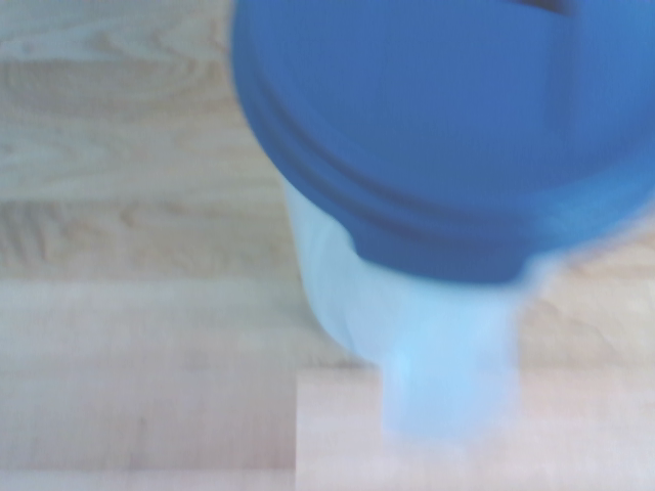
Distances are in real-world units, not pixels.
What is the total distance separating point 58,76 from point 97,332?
0.179 meters

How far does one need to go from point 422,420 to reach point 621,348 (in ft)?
0.389

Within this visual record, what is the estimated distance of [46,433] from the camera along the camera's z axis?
33.0 cm

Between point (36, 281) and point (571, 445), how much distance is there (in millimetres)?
309

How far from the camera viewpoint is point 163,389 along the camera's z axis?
338mm

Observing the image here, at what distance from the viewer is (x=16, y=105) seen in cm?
40.5

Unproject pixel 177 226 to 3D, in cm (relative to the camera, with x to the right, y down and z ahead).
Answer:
(-9.2, -0.8, 37.6)

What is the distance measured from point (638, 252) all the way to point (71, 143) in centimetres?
35.1

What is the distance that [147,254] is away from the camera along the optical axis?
36.9 centimetres

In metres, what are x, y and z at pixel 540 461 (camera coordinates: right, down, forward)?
(0.109, 0.114, 0.322)

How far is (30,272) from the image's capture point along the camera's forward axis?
0.364 meters

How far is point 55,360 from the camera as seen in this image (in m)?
0.345

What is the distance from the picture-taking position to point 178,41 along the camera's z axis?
0.424m

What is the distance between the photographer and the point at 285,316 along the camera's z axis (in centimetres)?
35.4

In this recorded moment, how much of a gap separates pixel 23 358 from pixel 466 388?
243mm

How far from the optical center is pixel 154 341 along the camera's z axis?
1.144 ft

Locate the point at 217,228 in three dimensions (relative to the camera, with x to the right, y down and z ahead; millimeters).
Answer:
(-68, -7, 375)

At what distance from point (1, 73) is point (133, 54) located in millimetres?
86
